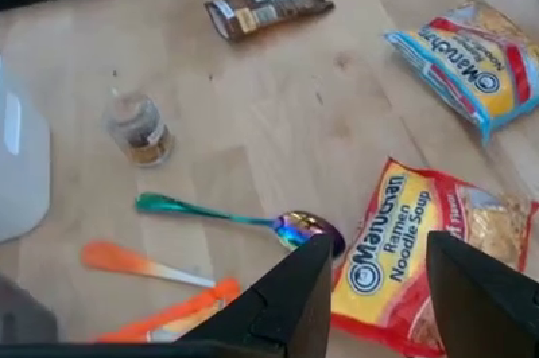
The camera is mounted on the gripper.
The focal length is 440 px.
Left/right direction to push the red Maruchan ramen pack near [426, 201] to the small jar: left.
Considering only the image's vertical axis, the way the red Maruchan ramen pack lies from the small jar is down.
